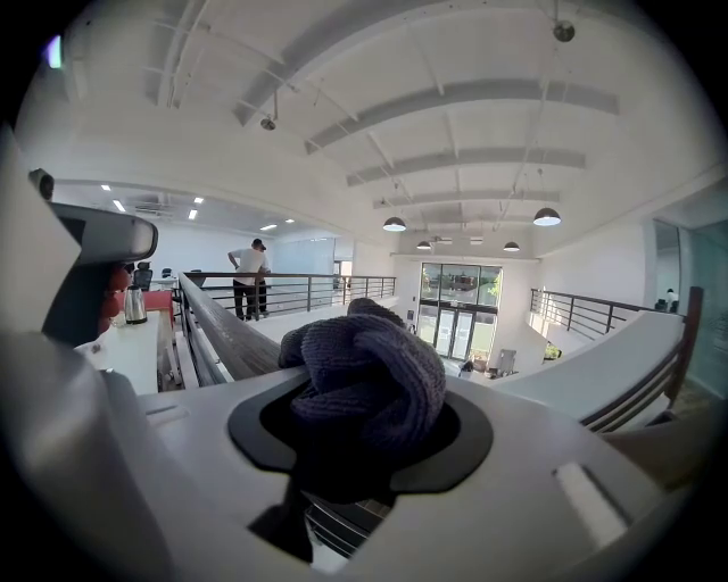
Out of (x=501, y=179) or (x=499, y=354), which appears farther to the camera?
(x=499, y=354)

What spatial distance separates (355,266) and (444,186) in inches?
109.96

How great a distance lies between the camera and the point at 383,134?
203.9 cm

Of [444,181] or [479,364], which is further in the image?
[479,364]

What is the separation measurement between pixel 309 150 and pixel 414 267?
4.877 m

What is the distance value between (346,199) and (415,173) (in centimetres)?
160.0

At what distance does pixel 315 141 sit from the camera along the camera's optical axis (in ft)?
7.165

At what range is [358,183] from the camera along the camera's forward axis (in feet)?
10.744

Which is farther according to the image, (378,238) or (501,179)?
(378,238)

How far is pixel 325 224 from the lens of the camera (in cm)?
325.3

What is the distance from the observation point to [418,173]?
2627mm

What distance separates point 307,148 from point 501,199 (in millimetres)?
3778

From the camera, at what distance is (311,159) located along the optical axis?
2.544 meters

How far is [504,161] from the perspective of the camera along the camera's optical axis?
5.902 feet

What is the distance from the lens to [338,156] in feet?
8.480

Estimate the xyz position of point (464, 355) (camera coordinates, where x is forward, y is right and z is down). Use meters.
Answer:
(5.300, 3.558, 2.377)

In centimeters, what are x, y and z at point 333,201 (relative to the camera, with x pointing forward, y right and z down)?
(328.8, -60.4, -176.8)

